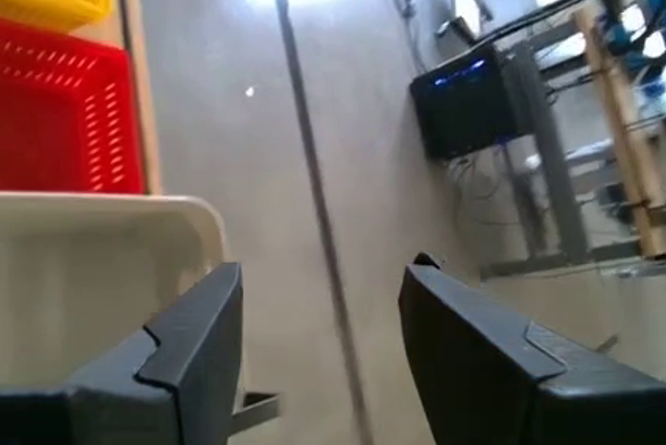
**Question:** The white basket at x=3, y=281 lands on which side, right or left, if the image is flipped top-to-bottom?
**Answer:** left

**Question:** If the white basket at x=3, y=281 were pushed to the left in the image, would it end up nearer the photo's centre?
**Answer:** no

